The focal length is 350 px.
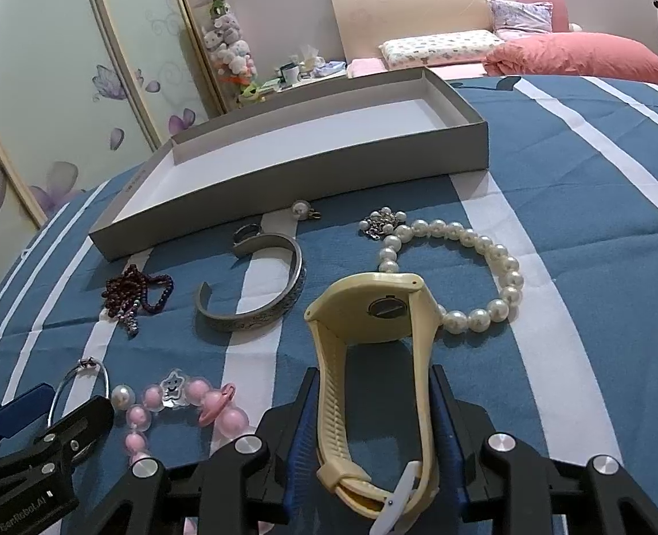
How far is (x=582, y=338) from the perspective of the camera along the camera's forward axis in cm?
11.4

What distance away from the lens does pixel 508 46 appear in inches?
38.84

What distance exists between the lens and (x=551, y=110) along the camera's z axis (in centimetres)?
27.2

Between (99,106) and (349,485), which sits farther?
(99,106)

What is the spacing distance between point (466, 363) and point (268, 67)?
7.666ft

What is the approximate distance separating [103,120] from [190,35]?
1.048 m

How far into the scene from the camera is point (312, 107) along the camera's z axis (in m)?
0.375

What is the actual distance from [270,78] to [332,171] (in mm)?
2189

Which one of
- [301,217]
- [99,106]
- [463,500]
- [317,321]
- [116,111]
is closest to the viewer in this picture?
[463,500]

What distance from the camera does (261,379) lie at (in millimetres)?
148

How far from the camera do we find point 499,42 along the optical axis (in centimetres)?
140.2

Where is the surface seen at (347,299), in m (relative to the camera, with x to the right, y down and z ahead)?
(0.006, 0.011, 0.120)

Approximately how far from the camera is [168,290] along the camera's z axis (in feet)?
0.702

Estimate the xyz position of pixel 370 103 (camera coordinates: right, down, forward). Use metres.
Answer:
(0.041, -0.183, 0.362)

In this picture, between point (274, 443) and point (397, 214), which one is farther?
point (397, 214)

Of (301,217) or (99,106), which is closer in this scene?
(301,217)

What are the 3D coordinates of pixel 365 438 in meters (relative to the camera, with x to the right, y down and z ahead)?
(0.012, 0.061, 0.116)

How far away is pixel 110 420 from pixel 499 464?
18.1 centimetres

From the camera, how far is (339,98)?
0.370 m

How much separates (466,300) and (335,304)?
0.063 m

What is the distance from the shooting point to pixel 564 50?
81.1 centimetres

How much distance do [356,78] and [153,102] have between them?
1527 mm

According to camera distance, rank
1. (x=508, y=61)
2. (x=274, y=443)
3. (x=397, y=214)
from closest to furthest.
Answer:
(x=274, y=443)
(x=397, y=214)
(x=508, y=61)
